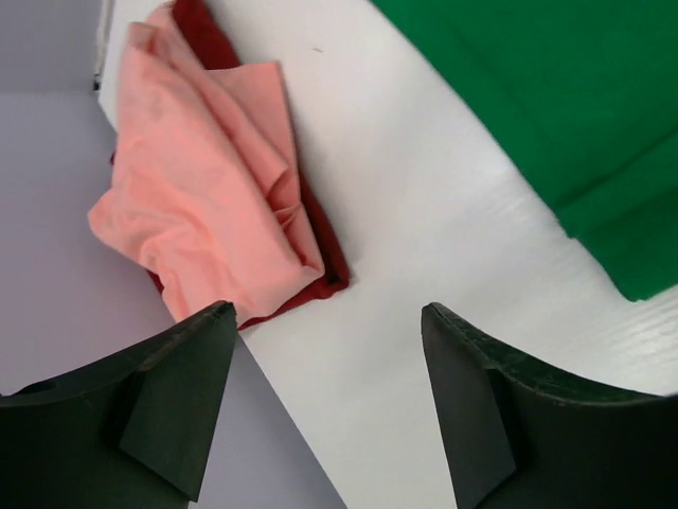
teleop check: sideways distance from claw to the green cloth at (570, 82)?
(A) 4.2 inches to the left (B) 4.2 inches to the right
B

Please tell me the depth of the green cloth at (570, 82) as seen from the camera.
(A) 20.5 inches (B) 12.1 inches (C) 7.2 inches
C

